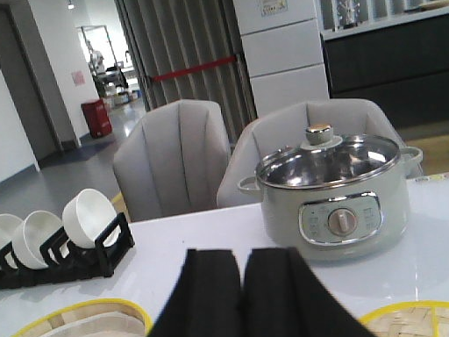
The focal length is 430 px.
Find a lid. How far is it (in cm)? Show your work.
Position in the image: (329, 160)
Edges: (266, 156), (399, 156)
Apparent span = 399 − 266 = 133 px
Real span ≈ 22.8 cm
Distance from the camera = focal length × real span / apparent span = 430 × 22.8 / 133 = 73.7 cm
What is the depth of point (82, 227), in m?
0.796
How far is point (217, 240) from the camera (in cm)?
84.3
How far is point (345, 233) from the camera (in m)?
0.628
